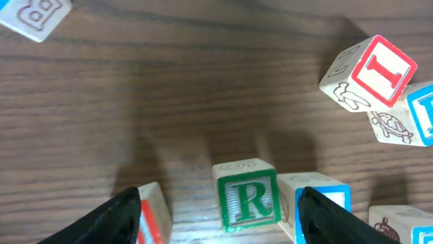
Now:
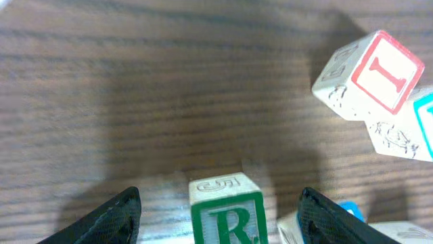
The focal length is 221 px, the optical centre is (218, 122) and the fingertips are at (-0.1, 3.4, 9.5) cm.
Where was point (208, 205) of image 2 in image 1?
[230, 179]
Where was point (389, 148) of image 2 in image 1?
[388, 137]
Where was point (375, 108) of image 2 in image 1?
[374, 101]
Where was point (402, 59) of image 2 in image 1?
[397, 59]
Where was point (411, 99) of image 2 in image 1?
[404, 94]
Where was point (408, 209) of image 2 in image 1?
[408, 194]
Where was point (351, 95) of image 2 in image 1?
[353, 90]
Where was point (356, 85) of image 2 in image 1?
[357, 81]
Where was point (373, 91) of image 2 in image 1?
[372, 86]
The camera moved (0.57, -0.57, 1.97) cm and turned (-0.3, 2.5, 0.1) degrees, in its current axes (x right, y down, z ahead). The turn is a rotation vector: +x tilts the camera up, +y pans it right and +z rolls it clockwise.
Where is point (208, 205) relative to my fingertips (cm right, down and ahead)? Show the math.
In image 1: (230, 179)
Lens distortion: small
With the camera's turn undone = (230, 179) rotated by (0.3, -2.5, -0.1) degrees = (220, 178)
Disparity in y = 178 − 205 = -27 px
Pixels from centre = 178 − 122 = 56 px
Depth = (focal length × move down − pixels from centre × move ahead) / disparity = (221 × (-0.57) − 56 × 1.97) / (-27) = (-125.97 − 110.32) / (-27) = -236.29 / (-27) = 8.8 cm
Right of the camera = (x − centre x) × depth / focal length = (208 − 218) × 8.8 / 221 = -0.4 cm
Down from the camera = (y − centre y) × depth / focal length = (205 − 122) × 8.8 / 221 = 3.3 cm
From the fingertips = (right, down, depth) − fingertips = (-0.4, 3.3, 8.8) − (-0.1, 3.4, 9.5) = (-0.3, -0.1, -0.7) cm
Between the fingers? yes
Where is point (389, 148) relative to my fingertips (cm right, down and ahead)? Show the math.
In image 1: (388, 137)
Lens distortion: small, but the shift is too small to rely on once the turn is undone
Depth ≈ 12.2 cm
Right of the camera ≈ 9.6 cm
Down from the camera ≈ 1.5 cm
From the fingertips = (right, down, depth) − fingertips = (9.6, 1.5, 12.2) − (-0.1, 3.4, 9.5) = (9.7, -1.9, 2.7) cm
Between the fingers? no
